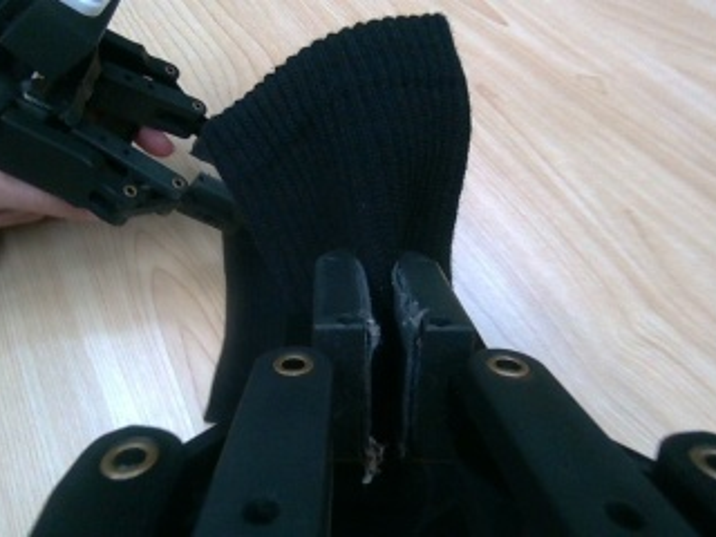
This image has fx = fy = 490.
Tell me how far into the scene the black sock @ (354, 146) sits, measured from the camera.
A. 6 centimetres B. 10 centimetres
B
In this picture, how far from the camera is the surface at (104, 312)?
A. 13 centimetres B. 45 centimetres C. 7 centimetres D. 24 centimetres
D
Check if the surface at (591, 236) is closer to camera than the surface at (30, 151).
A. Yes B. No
B
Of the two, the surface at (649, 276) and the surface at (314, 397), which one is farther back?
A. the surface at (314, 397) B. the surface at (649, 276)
B
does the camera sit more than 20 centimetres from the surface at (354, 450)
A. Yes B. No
B
